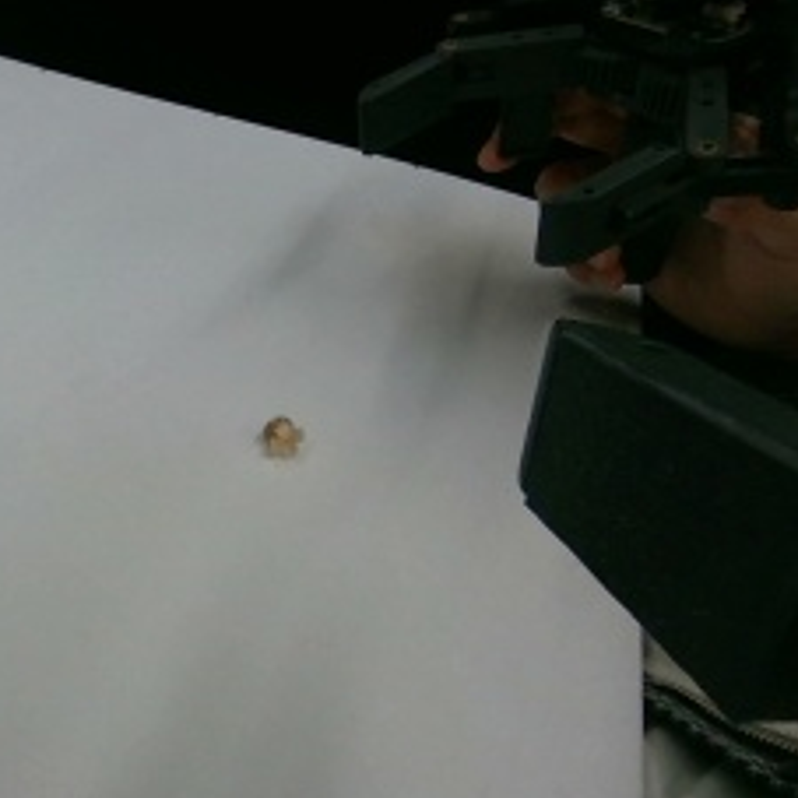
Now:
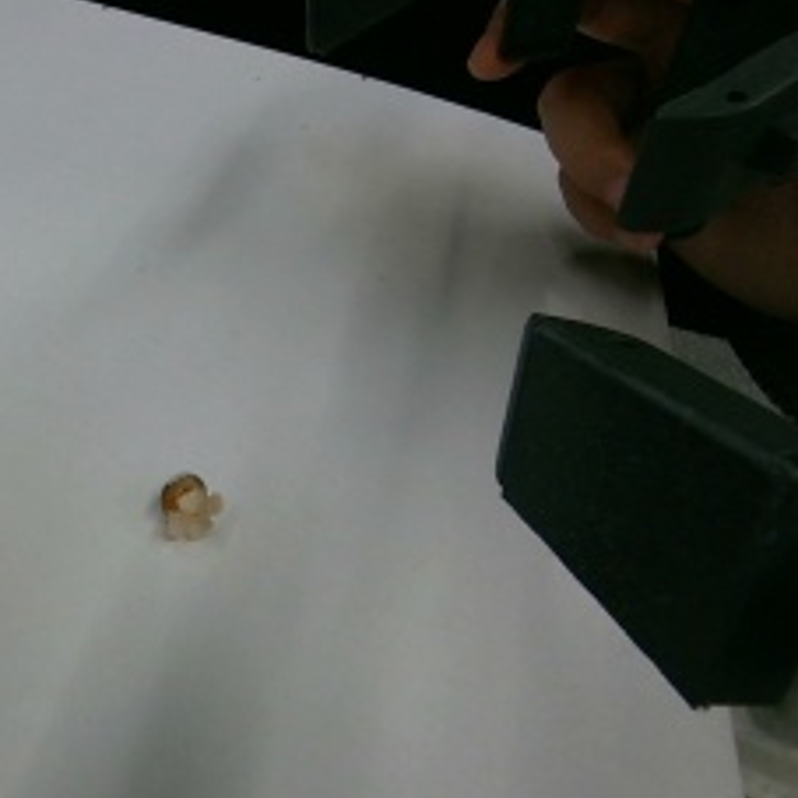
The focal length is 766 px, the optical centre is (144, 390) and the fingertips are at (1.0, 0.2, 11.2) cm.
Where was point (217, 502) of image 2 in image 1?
[300, 434]
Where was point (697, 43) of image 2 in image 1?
[620, 151]
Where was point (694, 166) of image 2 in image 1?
[577, 226]
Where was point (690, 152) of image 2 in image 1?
[571, 222]
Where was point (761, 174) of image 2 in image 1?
[612, 235]
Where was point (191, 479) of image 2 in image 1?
[283, 420]
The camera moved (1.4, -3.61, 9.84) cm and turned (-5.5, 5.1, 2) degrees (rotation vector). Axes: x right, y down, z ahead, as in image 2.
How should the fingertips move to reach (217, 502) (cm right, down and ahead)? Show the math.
Same point in image 1: (300, 434)
Lens distortion: small
Corrected for the turn = (300, 434) rotated by (5.5, -5.1, -2) degrees = (230, 356)
Parallax in y = 356 - 502 = -146 px
Pixels from centre = 356 - 390 = -34 px
Depth = (focal length * move down - pixels from centre * move ahead) / parallax = (766 * (-3.61) - (-34) * 9.84) / (-146) = (-2765.26 - (-334.56)) / (-146) = -2430.7 / (-146) = 16.6 cm
Right of the camera = (x - centre x) * depth / focal length = (217 - 144) * 16.6 / 766 = 1.6 cm
Down from the camera = (y - centre y) * depth / focal length = (502 - 390) * 16.6 / 766 = 2.4 cm
From the fingertips = (right, down, depth) - fingertips = (1.6, 2.4, 16.6) - (1.0, 0.2, 11.2) = (0.6, 2.2, 5.4) cm
Between the fingers? no
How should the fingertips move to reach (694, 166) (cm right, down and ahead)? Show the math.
Same point in image 1: (577, 226)
Lens distortion: small
Corrected for the turn = (577, 226) rotated by (5.5, -5.1, -2) degrees = (494, 143)
Parallax in x = 494 - 694 = -200 px
Pixels from centre = 494 - 144 = 350 px
Depth = (focal length * move right - pixels from centre * move ahead) / parallax = (766 * 1.4 - 350 * 9.84) / (-200) = (1072.4 - 3444) / (-200) = -2371.6 / (-200) = 11.9 cm
Right of the camera = (x - centre x) * depth / focal length = (694 - 144) * 11.9 / 766 = 8.5 cm
Down from the camera = (y - centre y) * depth / focal length = (166 - 390) * 11.9 / 766 = -3.5 cm
From the fingertips = (right, down, depth) - fingertips = (8.5, -3.5, 11.9) - (1.0, 0.2, 11.2) = (7.5, -3.7, 0.7) cm
Between the fingers? no
